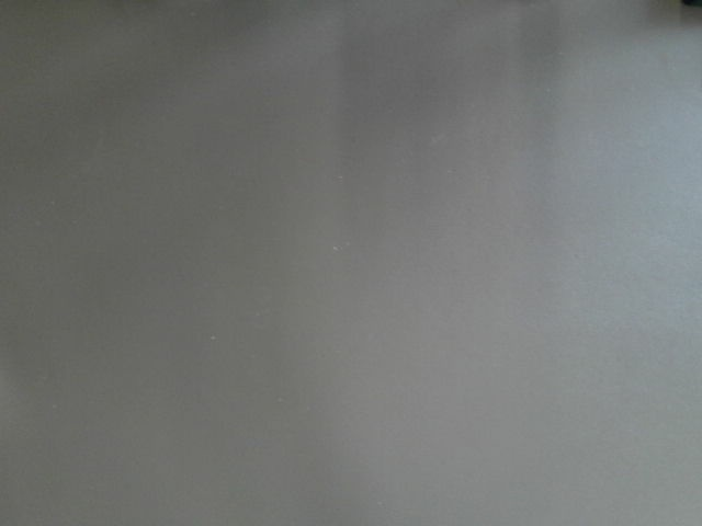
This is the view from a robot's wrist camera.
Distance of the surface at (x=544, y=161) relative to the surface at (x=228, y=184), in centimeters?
Roughly 20.7 cm.
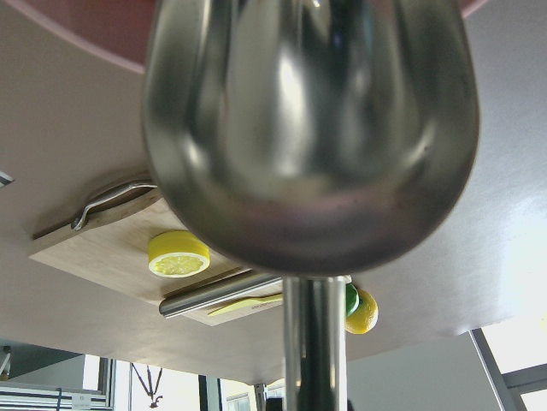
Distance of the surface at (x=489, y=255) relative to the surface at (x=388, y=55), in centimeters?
Roughly 60.9 cm.
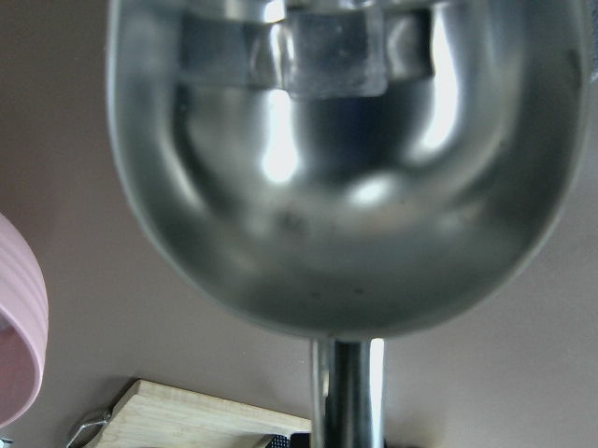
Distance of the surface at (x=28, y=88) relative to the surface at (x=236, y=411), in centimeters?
Roughly 36.0 cm.
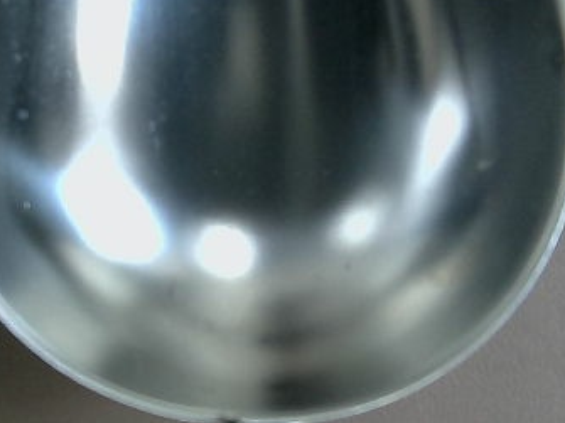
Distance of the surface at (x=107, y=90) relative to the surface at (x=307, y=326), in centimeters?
Roughly 4.5 cm.
